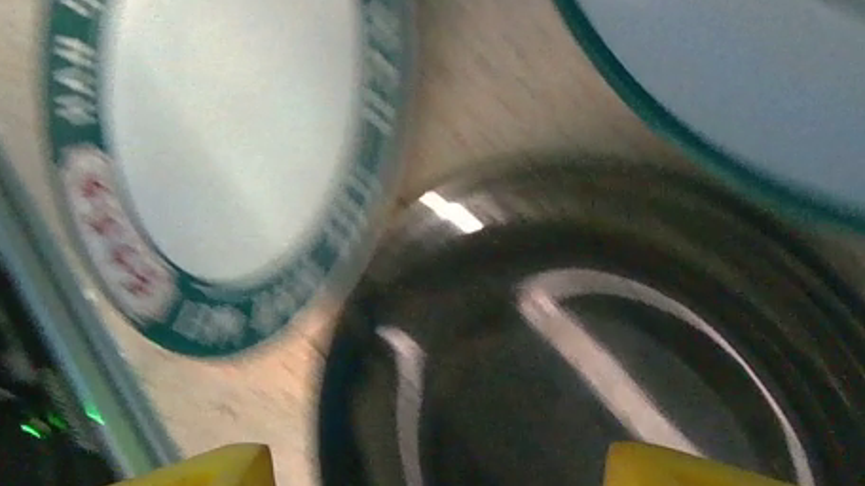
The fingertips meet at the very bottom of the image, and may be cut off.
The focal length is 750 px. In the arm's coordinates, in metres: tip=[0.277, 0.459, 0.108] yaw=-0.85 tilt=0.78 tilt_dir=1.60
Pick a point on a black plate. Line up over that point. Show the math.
Black plate: pixel (549, 312)
Where the gripper would land: (666, 367)
Offset right in the image ≈ -0.029 m
Offset up in the image ≈ 0.009 m
Image right, in the arm's axes = (cos(yaw), sin(yaw)) = (cos(-0.85), sin(-0.85)) = (0.660, -0.751)
Image up, in the arm's axes = (-sin(yaw), cos(yaw)) = (0.751, 0.660)
Move = offset right · image right + offset up · image up = -0.029 · (0.660, -0.751) + 0.009 · (0.751, 0.660) = (-0.012, 0.028) m
Goal = tip + move = (0.277, 0.459) + (-0.012, 0.028) = (0.265, 0.487) m
Length of the move = √((-0.012)² + 0.028²) = 0.030 m
Lined up already (within 0.02 m)? 0.030 ≥ 0.02, so no
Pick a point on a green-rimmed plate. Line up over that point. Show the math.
Green-rimmed plate: pixel (228, 40)
Where the gripper would land: (666, 367)
Offset right in the image ≈ -0.140 m
Offset up in the image ≈ 0.089 m
Image right, in the arm's axes = (cos(yaw), sin(yaw)) = (cos(-0.85), sin(-0.85)) = (0.660, -0.751)
Image up, in the arm's axes = (-sin(yaw), cos(yaw)) = (0.751, 0.660)
Move = offset right · image right + offset up · image up = -0.140 · (0.660, -0.751) + 0.089 · (0.751, 0.660) = (-0.026, 0.164) m
Goal = tip + move = (0.277, 0.459) + (-0.026, 0.164) = (0.251, 0.623) m
Length of the move = √((-0.026)² + 0.164²) = 0.166 m
Lined up already (within 0.02 m)? 0.166 ≥ 0.02, so no
